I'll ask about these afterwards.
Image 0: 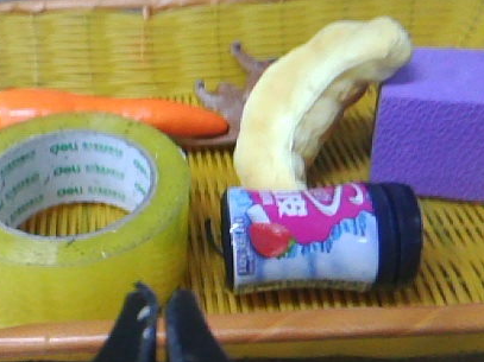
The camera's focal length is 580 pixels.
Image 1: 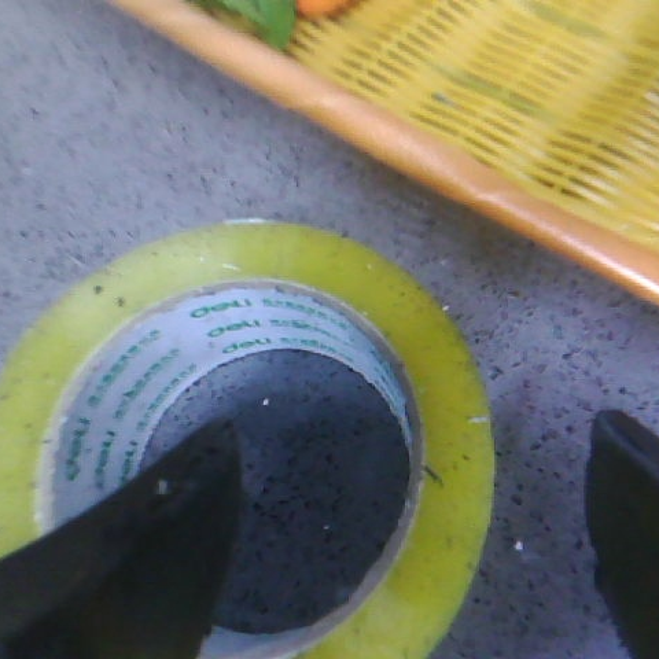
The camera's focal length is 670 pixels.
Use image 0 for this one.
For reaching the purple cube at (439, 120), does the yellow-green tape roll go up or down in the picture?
up
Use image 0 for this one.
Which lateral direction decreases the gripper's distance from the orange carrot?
right
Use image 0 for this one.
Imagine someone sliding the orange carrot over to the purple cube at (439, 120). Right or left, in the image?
right
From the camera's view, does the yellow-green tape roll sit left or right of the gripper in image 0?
left
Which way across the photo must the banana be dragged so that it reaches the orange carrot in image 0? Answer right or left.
left
